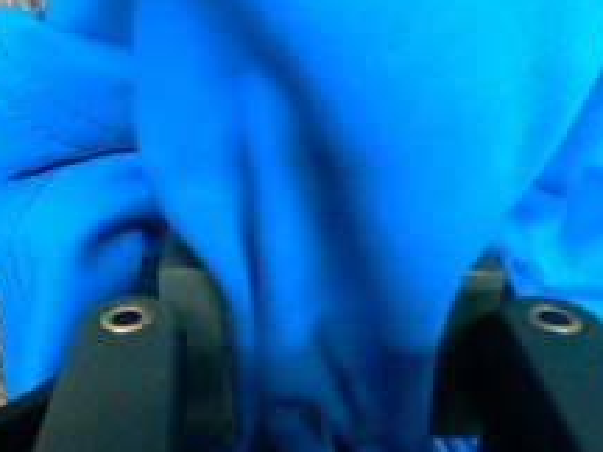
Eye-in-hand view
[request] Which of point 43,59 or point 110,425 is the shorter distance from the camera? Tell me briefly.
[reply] Looks like point 110,425.
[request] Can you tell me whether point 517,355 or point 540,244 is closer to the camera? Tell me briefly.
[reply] Going with point 517,355.
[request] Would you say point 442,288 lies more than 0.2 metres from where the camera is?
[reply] no
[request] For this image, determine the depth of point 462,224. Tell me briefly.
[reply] Roughly 0.073 metres.
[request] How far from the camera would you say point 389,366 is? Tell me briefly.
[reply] It's 0.079 metres away.
